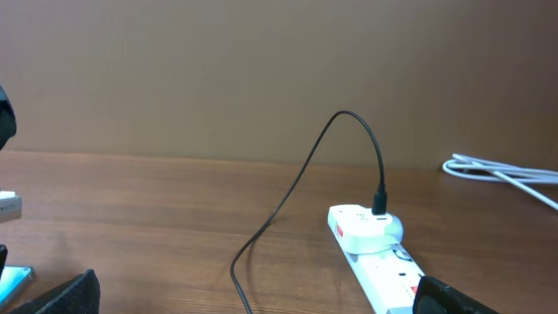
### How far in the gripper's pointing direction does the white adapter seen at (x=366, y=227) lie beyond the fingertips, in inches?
roughly 8.8 in

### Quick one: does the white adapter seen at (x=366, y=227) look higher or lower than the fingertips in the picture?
higher

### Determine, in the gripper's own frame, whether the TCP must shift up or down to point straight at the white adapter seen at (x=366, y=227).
down

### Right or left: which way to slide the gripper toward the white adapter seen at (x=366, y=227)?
right

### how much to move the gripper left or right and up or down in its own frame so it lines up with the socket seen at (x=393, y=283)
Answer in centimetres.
right by 13.2 cm / down by 16.2 cm

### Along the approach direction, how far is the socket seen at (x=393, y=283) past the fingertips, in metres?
roughly 0.175 m

